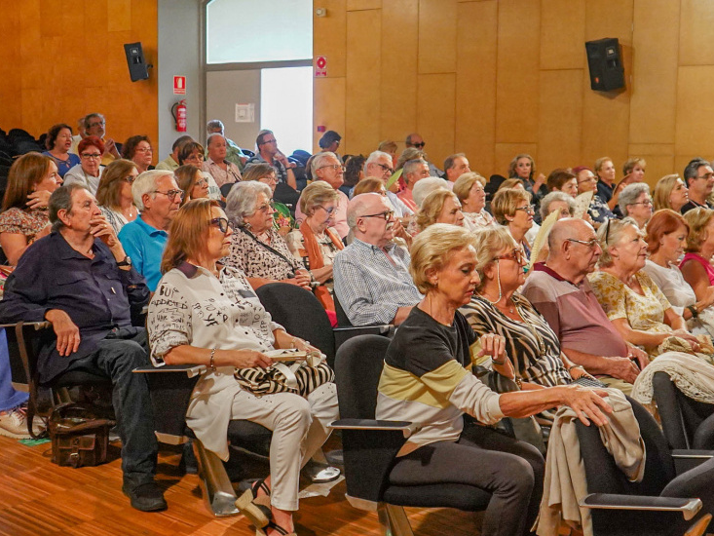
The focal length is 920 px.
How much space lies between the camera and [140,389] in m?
3.23

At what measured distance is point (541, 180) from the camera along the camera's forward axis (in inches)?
331

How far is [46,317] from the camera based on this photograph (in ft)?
11.4

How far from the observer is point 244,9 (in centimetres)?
1214

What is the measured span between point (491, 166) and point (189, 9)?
4802mm

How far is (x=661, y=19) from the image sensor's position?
375 inches

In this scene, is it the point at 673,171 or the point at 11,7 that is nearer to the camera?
the point at 673,171

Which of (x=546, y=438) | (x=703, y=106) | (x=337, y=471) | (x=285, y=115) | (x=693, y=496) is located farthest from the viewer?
(x=285, y=115)

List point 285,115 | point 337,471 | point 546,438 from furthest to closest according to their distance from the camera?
point 285,115 → point 337,471 → point 546,438

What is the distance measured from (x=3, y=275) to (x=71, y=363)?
0.93m

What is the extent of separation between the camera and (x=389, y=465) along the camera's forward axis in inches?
96.4

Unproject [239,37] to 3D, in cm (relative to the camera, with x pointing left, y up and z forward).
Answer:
(156, 305, 1221)

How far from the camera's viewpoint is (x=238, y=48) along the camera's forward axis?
482 inches

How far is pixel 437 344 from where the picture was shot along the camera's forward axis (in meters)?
2.41

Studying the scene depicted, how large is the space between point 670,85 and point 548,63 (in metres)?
1.34

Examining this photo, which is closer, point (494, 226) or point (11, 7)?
point (494, 226)

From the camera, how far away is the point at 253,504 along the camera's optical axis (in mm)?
2861

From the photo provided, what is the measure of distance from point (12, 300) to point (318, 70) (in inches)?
337

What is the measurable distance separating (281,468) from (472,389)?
2.49 ft

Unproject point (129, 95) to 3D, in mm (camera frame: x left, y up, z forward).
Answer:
(3055, 2306, 12410)

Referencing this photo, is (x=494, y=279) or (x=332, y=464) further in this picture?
(x=332, y=464)

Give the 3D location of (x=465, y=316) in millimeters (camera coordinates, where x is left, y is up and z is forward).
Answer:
(-330, -147, 2800)

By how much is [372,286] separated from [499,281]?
2.77 ft
